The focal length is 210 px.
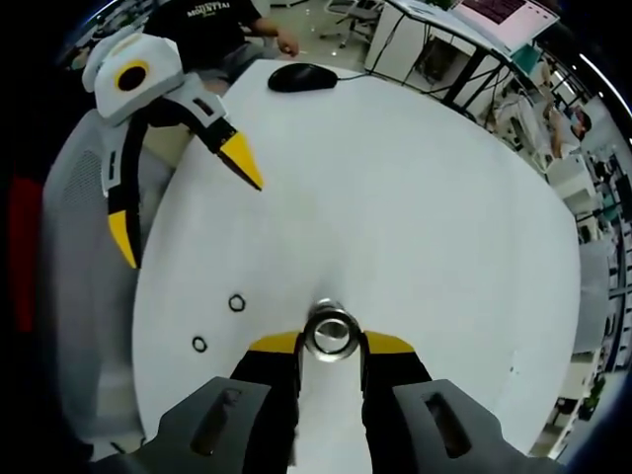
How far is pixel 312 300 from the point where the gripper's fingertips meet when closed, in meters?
0.078

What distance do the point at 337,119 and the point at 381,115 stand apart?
0.247ft

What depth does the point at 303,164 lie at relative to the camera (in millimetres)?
236

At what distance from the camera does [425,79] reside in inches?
49.96

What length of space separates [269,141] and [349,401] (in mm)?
323

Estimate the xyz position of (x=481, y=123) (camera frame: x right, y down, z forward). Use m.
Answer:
(1.440, -1.073, 1.269)

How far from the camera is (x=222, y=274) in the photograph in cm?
19.8

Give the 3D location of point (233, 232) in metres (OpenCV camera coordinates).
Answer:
(-0.096, -0.010, 0.209)

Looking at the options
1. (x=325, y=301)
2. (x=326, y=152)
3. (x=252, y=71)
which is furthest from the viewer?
(x=252, y=71)

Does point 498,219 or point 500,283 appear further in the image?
point 498,219

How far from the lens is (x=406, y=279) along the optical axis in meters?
0.217

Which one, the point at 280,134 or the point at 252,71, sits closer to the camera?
the point at 280,134

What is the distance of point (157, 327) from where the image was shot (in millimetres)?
173

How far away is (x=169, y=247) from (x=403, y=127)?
0.359 metres

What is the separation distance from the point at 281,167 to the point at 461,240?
249 mm

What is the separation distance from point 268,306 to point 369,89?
1.199ft

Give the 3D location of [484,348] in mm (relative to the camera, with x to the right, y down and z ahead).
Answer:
(234, 155, 207)

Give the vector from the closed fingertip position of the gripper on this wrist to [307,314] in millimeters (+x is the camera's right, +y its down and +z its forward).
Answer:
(-20, 10, 73)

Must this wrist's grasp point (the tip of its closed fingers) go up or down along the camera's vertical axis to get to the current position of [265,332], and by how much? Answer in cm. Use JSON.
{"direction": "down", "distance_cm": 2.9}

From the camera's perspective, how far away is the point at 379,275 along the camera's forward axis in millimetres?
215

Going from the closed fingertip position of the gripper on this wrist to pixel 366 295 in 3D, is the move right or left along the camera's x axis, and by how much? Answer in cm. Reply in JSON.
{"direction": "right", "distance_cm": 4.1}

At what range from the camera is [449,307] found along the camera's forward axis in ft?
0.706

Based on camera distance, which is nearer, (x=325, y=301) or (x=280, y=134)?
(x=325, y=301)

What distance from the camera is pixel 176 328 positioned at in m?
0.177

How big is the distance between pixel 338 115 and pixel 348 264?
8.27 inches

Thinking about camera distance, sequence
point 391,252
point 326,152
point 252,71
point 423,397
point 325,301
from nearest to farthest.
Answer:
point 423,397
point 325,301
point 391,252
point 326,152
point 252,71

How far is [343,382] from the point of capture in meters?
0.185
